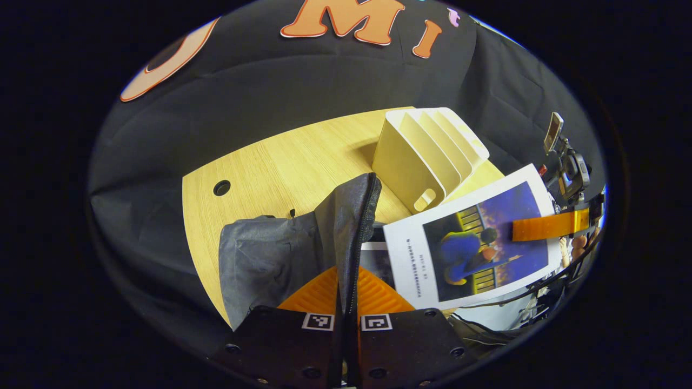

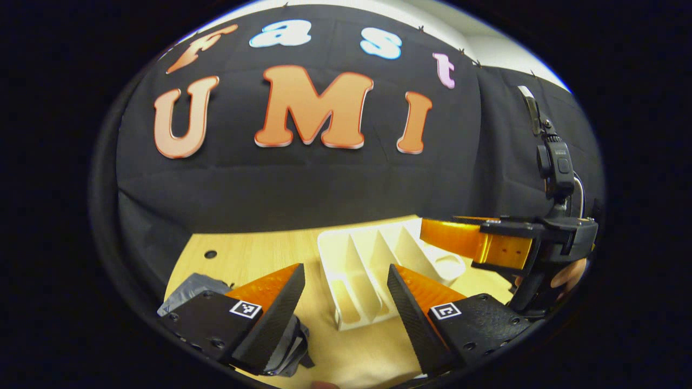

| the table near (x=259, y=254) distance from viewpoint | 0.51 m. |
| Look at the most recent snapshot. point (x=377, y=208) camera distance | 0.79 m. |
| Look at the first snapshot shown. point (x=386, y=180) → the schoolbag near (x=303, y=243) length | 0.30 m. |
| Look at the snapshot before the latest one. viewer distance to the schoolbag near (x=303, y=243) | 0.33 m. |
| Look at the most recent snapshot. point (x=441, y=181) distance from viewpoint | 0.83 m. |
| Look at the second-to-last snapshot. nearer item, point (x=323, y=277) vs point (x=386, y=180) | Point (x=323, y=277). |
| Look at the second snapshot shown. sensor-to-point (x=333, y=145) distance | 0.58 m. |
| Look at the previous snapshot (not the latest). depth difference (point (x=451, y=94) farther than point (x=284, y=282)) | 0.32 m. |
